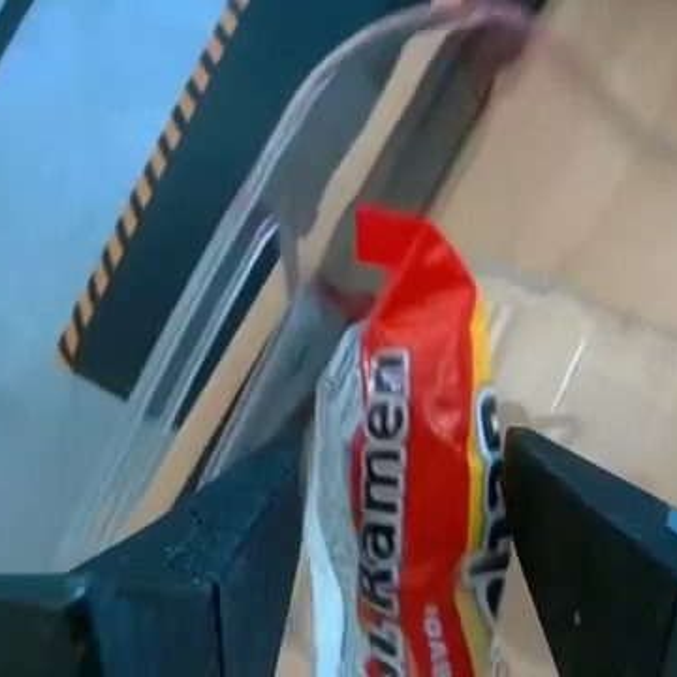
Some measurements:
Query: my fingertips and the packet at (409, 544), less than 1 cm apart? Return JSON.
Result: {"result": false}
